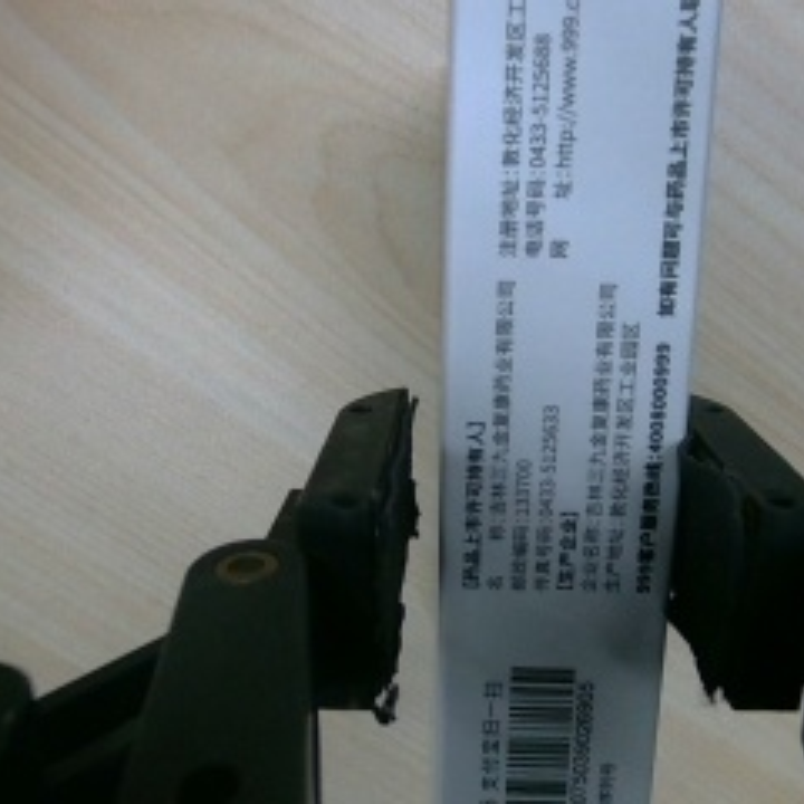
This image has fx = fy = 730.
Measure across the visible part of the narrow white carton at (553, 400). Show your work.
True span ≈ 2.7 cm
Edge pixels: (447, 397), (685, 405)
Apparent span = sqrt((685 - 447)^2 + (405 - 397)^2) = 238 px
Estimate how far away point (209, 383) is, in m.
0.178
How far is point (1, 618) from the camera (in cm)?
18.8
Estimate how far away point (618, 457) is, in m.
0.083
